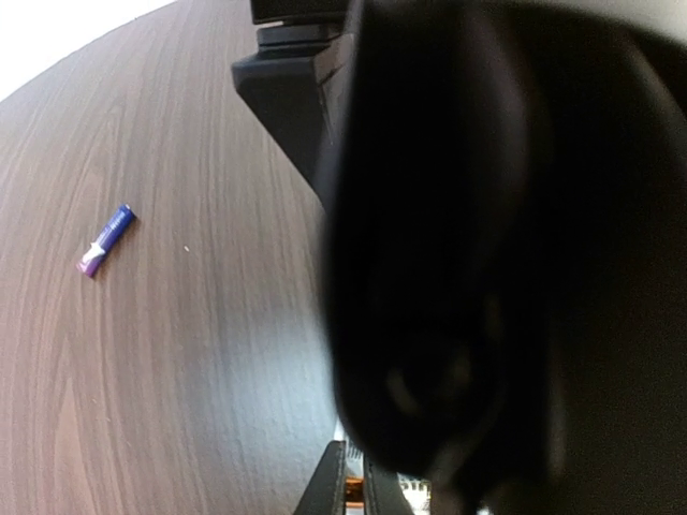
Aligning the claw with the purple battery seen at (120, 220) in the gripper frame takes 125 mm to the left and 42 mm up.
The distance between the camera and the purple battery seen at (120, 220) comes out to 164 mm.
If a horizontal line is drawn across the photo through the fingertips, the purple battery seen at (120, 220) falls above it.
